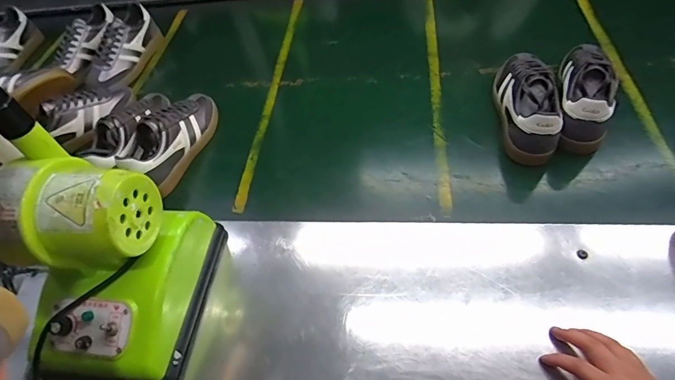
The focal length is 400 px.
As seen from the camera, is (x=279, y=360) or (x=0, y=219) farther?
(x=279, y=360)

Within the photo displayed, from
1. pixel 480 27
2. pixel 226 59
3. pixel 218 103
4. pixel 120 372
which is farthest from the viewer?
pixel 226 59

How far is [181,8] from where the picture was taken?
115.5cm

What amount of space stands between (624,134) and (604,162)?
0.084 metres

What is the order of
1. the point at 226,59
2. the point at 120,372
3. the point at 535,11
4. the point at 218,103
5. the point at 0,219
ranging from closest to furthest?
the point at 0,219 → the point at 120,372 → the point at 218,103 → the point at 535,11 → the point at 226,59

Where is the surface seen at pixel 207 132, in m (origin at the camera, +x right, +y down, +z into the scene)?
(-0.257, -0.115, 0.788)

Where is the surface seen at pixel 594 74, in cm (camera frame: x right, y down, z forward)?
(41.5, -18.7, 64.2)

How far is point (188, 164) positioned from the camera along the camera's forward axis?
2.510 feet

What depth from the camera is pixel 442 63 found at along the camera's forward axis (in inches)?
32.53

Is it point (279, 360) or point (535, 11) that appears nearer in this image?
point (279, 360)

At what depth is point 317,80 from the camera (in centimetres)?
85.7

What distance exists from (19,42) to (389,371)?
4.081 feet

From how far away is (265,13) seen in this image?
1.171 meters

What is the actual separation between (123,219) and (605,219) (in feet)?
2.044

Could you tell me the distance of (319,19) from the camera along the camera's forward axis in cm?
122.5

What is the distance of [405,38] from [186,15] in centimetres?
66.9

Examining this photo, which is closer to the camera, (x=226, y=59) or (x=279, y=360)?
(x=279, y=360)

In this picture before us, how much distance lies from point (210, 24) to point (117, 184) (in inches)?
36.13

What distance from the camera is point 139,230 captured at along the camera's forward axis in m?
0.464

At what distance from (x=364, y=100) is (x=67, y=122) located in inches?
23.92

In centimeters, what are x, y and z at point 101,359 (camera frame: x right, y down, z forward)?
(-28.1, 20.2, 47.4)

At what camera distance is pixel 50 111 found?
2.595 feet

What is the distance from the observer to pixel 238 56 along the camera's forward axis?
4.107 feet
